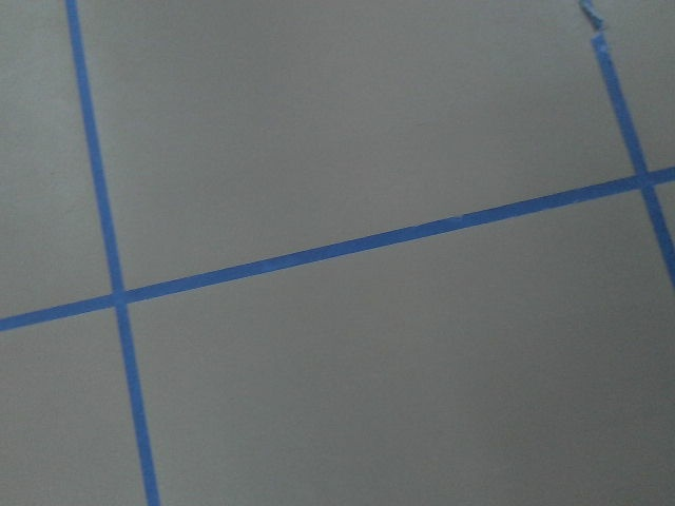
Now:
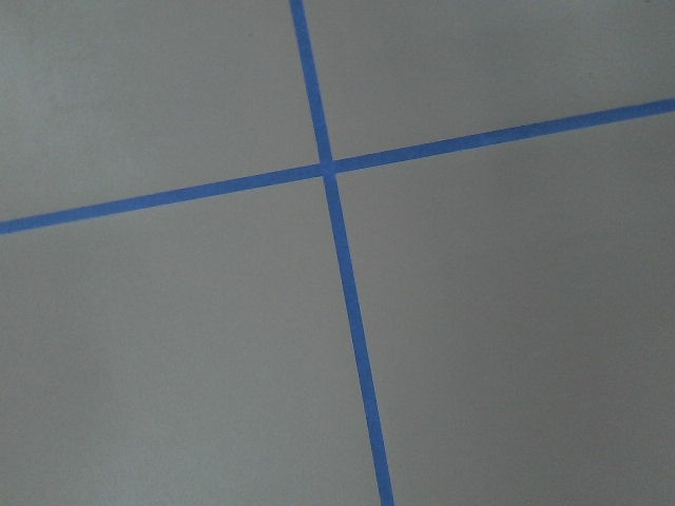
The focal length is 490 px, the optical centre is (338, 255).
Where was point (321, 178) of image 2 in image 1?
[111, 308]
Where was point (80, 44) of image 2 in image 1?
out of view
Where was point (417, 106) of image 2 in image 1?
[205, 236]
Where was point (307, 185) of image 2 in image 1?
[101, 315]
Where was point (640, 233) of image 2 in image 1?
[424, 356]
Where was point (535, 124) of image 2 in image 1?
[317, 249]
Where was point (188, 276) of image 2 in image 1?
out of view
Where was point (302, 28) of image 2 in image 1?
[100, 165]
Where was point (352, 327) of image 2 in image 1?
[142, 459]
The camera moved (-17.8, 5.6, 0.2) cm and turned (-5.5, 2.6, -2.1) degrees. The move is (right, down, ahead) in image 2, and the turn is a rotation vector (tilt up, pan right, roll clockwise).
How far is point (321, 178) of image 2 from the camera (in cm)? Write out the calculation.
Match in image 1: (111, 308)
Lens distortion: small
Corrected for the turn = (111, 308) rotated by (5.5, -2.6, 2.1) degrees = (84, 253)
Shift in x = 84 − 321 = -237 px
Pixels from centre = 84 − 338 = -254 px
Depth = (focal length × move right − pixels from centre × move ahead) ÷ shift = (490 × (-17.8) − (-254) × 0.2) ÷ (-237) = (-8722 − (-50.8)) ÷ (-237) = -8671.2 ÷ (-237) = 36.6 cm
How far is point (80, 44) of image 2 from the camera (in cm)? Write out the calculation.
Match in image 1: out of view, so can't triangulate
Depth by eye ≈ 38.3 cm
